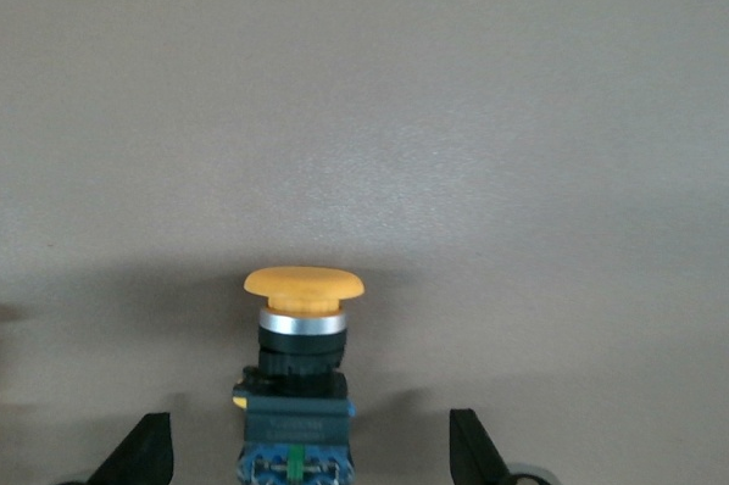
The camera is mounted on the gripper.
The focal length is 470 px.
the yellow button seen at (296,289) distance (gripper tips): 5cm
